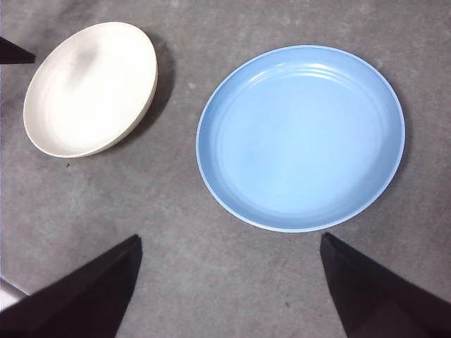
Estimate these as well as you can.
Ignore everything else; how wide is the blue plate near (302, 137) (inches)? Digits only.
7.8
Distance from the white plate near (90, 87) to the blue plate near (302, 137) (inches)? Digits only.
11.7
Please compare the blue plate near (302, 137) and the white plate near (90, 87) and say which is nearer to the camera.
blue plate
